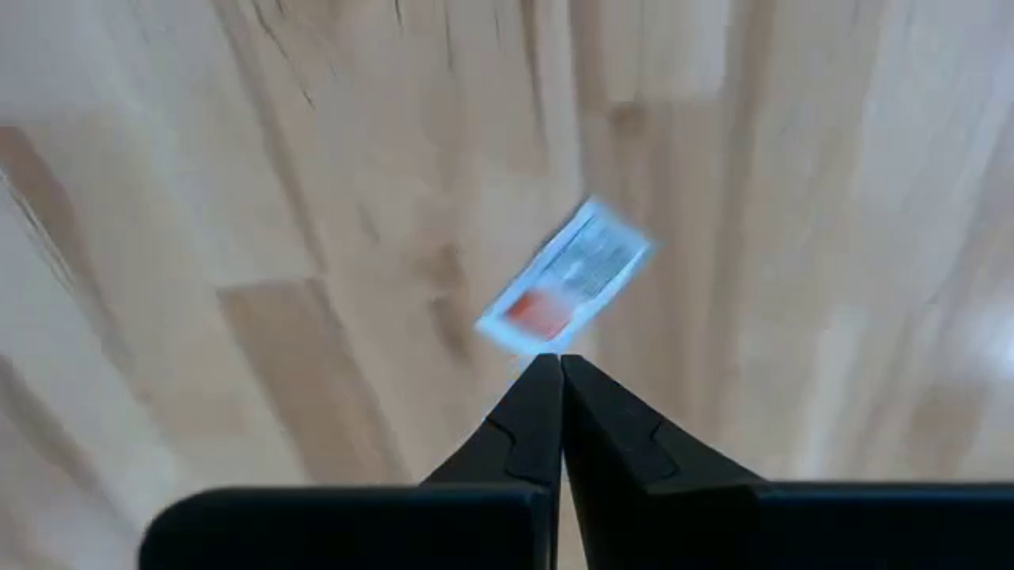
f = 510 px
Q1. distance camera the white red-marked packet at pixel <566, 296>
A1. approximately 18.5 cm

